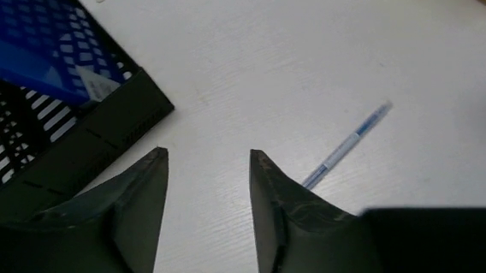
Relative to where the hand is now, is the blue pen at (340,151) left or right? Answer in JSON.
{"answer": "right"}
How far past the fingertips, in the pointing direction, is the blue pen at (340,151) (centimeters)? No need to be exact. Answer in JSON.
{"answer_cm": 11}
